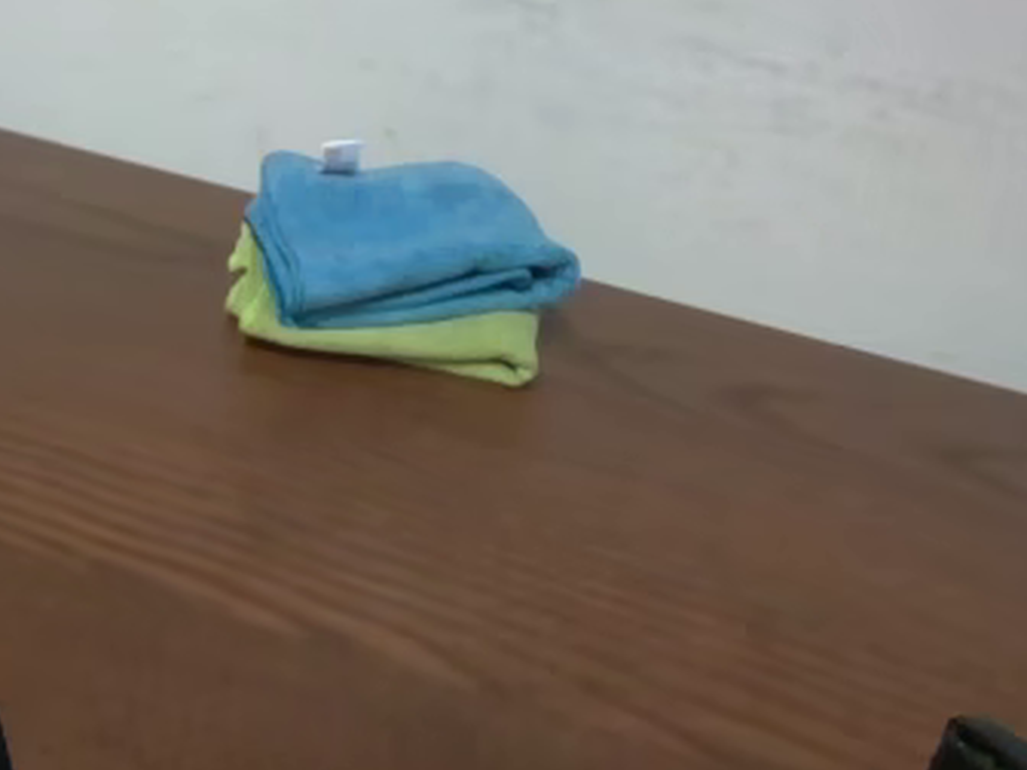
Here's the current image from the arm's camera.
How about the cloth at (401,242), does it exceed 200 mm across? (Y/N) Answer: N
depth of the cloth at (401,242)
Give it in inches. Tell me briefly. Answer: The camera sees the cloth at (401,242) at a depth of 19 in.
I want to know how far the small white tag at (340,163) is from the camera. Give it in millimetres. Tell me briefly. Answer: In camera coordinates, the small white tag at (340,163) has a depth of 536 mm.
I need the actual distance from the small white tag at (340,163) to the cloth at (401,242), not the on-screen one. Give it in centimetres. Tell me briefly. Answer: Going straight from the small white tag at (340,163) to the cloth at (401,242) covers 8 cm.
